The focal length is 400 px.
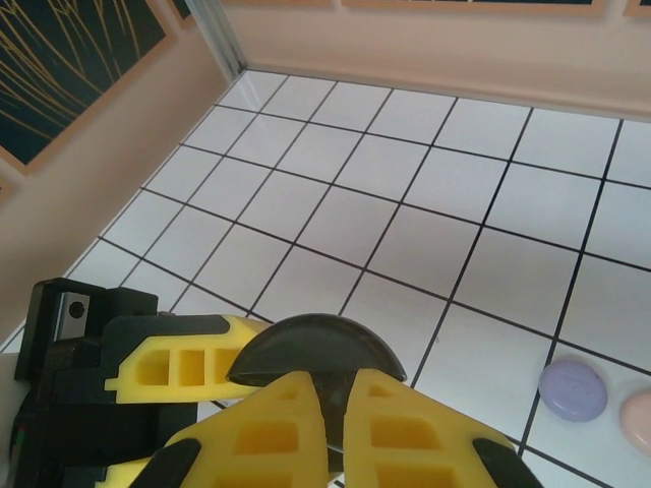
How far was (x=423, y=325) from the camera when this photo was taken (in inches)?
15.96

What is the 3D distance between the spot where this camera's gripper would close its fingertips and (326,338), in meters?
0.014

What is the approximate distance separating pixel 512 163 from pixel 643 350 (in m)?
0.241

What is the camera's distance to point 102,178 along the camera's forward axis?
649 mm

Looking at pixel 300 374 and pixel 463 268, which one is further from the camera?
pixel 463 268

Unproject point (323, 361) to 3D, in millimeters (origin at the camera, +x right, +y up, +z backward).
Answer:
(0, -28, -98)

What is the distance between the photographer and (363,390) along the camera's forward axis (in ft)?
0.263

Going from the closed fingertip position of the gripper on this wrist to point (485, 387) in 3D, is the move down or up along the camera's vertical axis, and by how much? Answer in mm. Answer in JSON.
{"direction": "down", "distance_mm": 92}

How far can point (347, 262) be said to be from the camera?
46.8 centimetres

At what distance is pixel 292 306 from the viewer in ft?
1.496

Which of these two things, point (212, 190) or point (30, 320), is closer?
point (30, 320)

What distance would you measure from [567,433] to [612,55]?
1.377ft

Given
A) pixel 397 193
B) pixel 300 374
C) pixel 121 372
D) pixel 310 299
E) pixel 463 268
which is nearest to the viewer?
pixel 300 374

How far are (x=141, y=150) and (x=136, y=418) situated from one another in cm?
65.0

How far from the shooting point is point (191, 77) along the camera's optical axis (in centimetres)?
73.5

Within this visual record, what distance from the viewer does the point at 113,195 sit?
0.671m

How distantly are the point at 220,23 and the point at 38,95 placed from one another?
335 mm

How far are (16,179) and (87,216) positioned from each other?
113 millimetres

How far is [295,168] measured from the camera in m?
0.575

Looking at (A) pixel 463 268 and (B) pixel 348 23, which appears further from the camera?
(B) pixel 348 23

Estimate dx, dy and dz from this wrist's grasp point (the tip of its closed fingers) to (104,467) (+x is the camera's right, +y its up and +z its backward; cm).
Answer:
(-6.4, -2.7, -1.8)

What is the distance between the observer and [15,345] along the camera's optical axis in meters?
0.532

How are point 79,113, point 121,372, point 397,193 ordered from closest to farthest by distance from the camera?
point 121,372, point 397,193, point 79,113

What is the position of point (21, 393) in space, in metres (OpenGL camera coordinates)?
(-0.099, -0.047, -0.129)

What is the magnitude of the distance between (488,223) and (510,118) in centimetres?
16.9

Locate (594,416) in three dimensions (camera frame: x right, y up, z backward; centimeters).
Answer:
(21.5, -13.4, -31.7)

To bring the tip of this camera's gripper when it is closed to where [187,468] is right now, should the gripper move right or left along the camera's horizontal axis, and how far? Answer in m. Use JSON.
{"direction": "left", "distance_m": 0.022}
